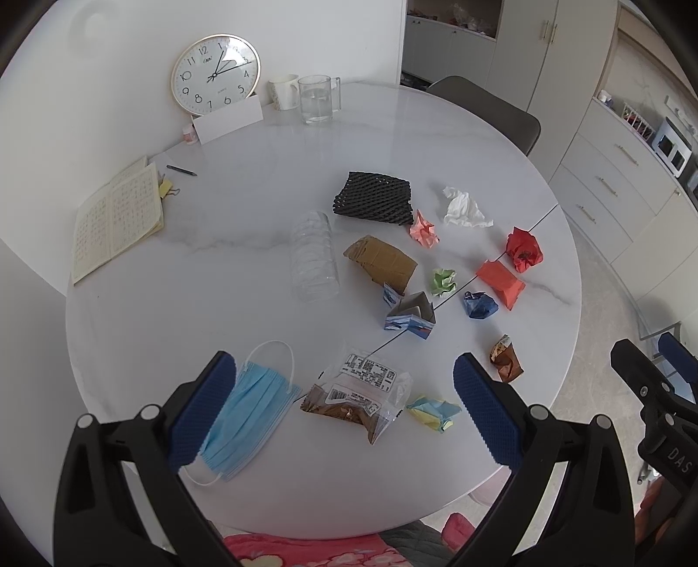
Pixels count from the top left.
Prompt: Checking: how far is the point at (120, 196) from the point at (404, 401) in centimeters?
Response: 71.1 centimetres

Prompt: Please report the distance between the lens and the point at (431, 110). (Unit: centimeters)
Response: 65.6 centimetres

Prompt: How far do you reckon the point at (275, 384) is from the point at (217, 188) in centimeters?
Response: 41.0 centimetres

Prompt: For the log: distance between the point at (274, 262) and the point at (559, 355) in centimeters?
Response: 47.6 centimetres

